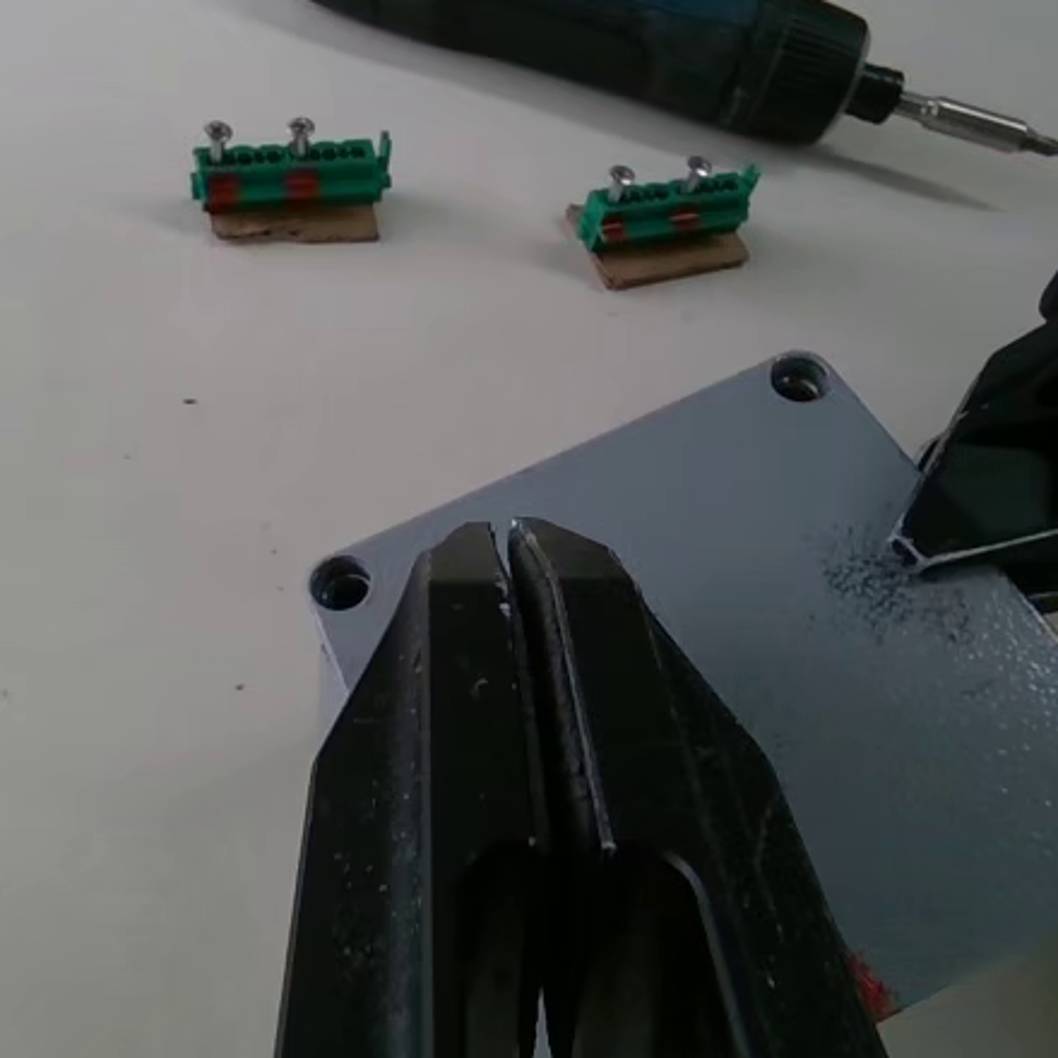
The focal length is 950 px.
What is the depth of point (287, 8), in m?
0.281
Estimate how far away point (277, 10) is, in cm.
27.9
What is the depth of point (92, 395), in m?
0.197
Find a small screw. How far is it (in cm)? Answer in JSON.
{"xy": [215, 131], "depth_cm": 21.8}
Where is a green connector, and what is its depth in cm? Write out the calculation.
Location: (628, 215)
Endpoints: (580, 214), (751, 188)
Size in pixels = sqrt((751 - 580)**2 + (214 - 188)**2) = 173 px
Actual size ~ 4.3 cm
Distance from the camera = focal length * actual size / size in pixels = 950 * 4.3 / 173 = 23.6 cm
